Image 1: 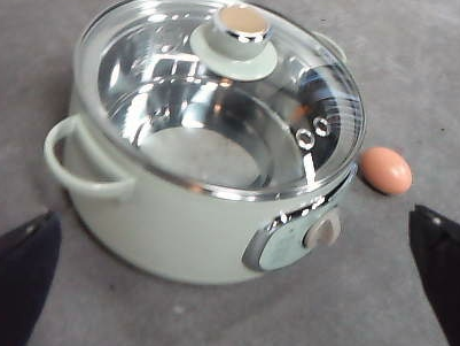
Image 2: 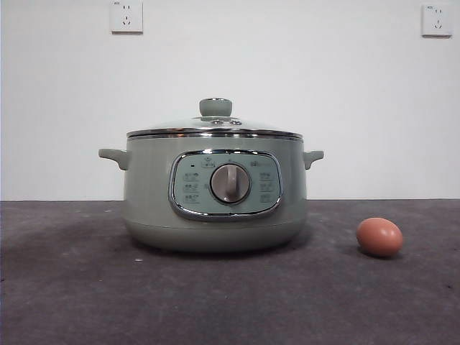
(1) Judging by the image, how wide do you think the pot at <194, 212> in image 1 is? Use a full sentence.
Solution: The span of the pot at <194, 212> in image 1 from edge to edge is 217 mm.
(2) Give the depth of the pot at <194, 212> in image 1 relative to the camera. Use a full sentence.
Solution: Seen from the camera, the pot at <194, 212> in image 1 lies at a depth of 346 mm.
